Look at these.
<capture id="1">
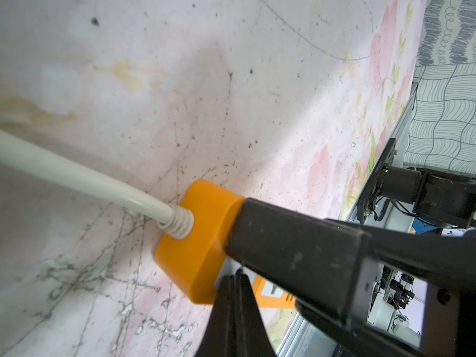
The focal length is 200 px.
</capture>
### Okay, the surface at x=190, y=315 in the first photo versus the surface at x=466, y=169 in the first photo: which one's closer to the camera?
the surface at x=190, y=315 in the first photo

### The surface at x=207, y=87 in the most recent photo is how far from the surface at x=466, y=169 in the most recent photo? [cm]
85.5 centimetres

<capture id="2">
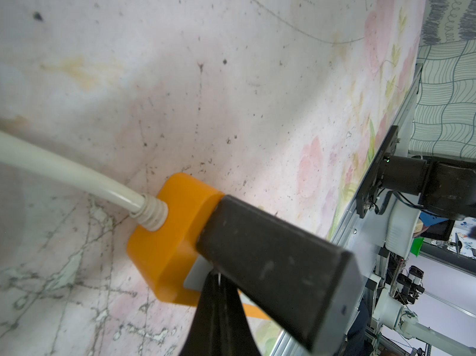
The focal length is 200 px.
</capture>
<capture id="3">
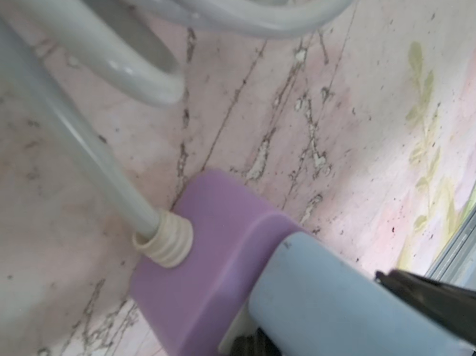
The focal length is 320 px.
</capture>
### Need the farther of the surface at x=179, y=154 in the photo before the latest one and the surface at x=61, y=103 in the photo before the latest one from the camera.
the surface at x=179, y=154 in the photo before the latest one

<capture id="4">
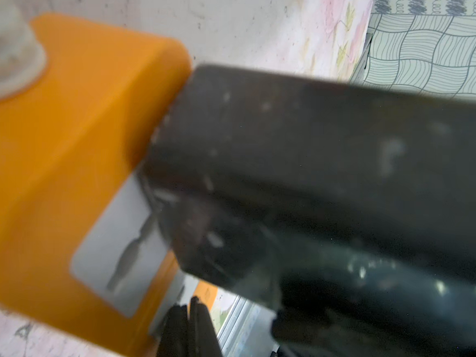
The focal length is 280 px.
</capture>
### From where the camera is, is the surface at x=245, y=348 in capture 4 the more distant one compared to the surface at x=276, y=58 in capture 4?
yes

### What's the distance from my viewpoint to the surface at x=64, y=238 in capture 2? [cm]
7.3 centimetres

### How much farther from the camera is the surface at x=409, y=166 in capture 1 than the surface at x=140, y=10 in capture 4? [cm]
61.0 centimetres

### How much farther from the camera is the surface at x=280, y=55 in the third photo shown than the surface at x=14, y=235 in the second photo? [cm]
5.1 centimetres

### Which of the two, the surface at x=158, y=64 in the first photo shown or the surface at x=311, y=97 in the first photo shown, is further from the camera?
the surface at x=311, y=97 in the first photo shown

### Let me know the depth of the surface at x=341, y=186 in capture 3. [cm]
16.4 centimetres

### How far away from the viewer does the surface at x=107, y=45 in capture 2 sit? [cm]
6.8 centimetres

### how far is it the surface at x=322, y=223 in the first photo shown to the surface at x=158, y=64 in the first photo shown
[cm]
9.2 centimetres

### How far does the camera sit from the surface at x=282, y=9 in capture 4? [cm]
20.5 centimetres

